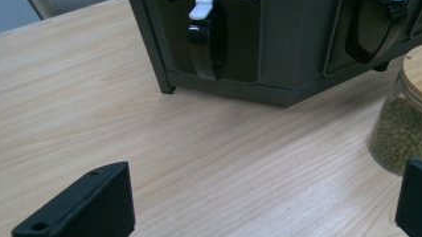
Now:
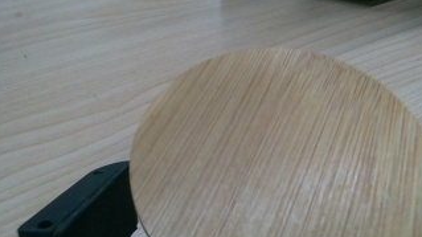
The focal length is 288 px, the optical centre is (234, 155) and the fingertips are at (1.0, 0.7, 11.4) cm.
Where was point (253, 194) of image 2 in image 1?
out of view
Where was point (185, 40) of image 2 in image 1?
[130, 156]
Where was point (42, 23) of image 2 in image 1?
[9, 148]
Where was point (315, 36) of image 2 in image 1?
[237, 143]
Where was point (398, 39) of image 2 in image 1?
[305, 140]
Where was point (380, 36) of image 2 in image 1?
[290, 139]
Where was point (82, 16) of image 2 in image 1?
[44, 138]
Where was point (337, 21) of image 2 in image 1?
[257, 126]
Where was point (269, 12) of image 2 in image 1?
[200, 121]
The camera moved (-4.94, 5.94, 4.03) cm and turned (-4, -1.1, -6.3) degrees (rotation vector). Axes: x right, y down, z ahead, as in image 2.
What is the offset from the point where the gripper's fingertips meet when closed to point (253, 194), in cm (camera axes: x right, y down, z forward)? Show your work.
Same point in image 1: out of view, so can't triangulate
Depth: about 6.7 cm
Right of the camera = (x - centre x) * depth / focal length = (253 - 234) * 6.7 / 288 = 0.4 cm
Down from the camera = (y - centre y) * depth / focal length = (194 - 155) * 6.7 / 288 = 0.9 cm
Offset = (right, down, depth) - fingertips = (0.4, 0.9, 6.7) - (1.0, 0.7, 11.4) = (-0.6, 0.2, -4.7) cm
Would the fingertips close on that exact spot? maybe
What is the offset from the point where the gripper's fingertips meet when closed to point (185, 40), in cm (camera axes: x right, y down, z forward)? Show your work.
Same point in image 1: (130, 156)
Lens distortion: small
Without the rotation = (130, 156) rotated by (4, 1.1, 6.3) degrees = (137, 125)
Shift in y = 125 - 40 = 85 px
Pixels from centre = 125 - 155 = -30 px
Depth = (focal length * move down - pixels from centre * move ahead) / shift = (288 * 5.94 - (-30) * 4.03) / 85 = (1710.72 - (-120.9)) / 85 = 1831.62 / 85 = 21.5 cm
Right of the camera = (x - centre x) * depth / focal length = (185 - 234) * 21.5 / 288 = -3.7 cm
Down from the camera = (y - centre y) * depth / focal length = (40 - 155) * 21.5 / 288 = -8.6 cm
Offset = (right, down, depth) - fingertips = (-3.7, -8.6, 21.5) - (1.0, 0.7, 11.4) = (-4.7, -9.3, 10.1) cm
Would the fingertips close on that exact spot? no
